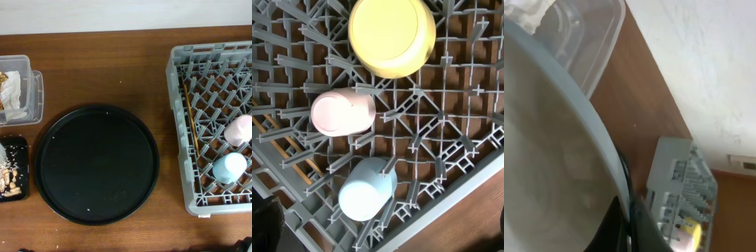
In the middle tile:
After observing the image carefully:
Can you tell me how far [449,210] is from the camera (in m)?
0.384

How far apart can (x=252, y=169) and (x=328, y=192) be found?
13.1 centimetres

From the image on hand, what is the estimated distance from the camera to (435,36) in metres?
0.308

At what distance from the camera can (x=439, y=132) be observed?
358 millimetres

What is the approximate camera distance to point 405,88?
1.196 ft

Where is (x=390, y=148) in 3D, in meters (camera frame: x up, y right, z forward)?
(-0.037, 0.021, 0.385)

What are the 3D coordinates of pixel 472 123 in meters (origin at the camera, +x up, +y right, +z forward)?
(0.004, 0.148, 0.348)

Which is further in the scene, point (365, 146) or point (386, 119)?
point (365, 146)

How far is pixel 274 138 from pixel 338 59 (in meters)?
0.174

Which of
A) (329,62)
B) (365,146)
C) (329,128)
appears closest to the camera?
(329,128)

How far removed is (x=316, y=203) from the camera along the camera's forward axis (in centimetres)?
40.7

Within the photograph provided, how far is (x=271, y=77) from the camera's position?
1.358ft

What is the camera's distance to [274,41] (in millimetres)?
369

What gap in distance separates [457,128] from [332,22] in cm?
26.4

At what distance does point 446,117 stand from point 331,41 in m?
0.221

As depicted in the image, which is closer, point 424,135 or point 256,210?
point 256,210

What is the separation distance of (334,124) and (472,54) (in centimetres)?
22.4

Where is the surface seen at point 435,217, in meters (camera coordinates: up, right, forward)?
(-0.148, 0.093, 0.363)

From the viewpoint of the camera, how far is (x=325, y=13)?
1.216 ft

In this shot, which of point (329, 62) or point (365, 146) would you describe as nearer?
point (329, 62)

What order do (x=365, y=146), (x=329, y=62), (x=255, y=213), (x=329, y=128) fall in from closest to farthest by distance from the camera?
(x=255, y=213), (x=329, y=128), (x=329, y=62), (x=365, y=146)

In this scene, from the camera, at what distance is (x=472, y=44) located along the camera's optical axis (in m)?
0.326

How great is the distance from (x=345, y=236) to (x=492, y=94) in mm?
339
